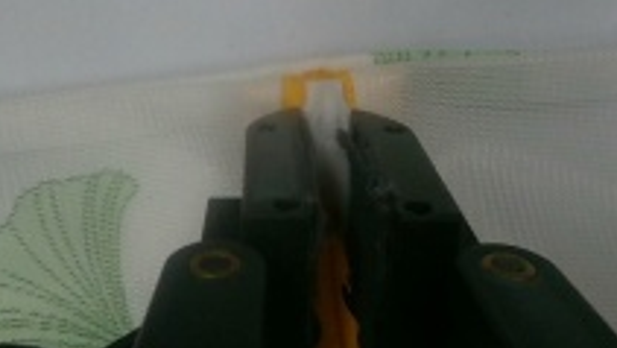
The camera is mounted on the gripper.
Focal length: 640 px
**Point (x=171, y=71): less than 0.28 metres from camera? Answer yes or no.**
yes

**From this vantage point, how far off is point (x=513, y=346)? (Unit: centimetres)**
around 5.9 centimetres

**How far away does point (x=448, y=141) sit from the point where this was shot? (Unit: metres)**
around 0.104 metres

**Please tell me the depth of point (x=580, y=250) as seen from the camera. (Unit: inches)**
around 4.4 inches

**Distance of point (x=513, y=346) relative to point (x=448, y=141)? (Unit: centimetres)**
around 5.0 centimetres

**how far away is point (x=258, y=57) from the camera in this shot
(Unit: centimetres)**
around 11.2 centimetres

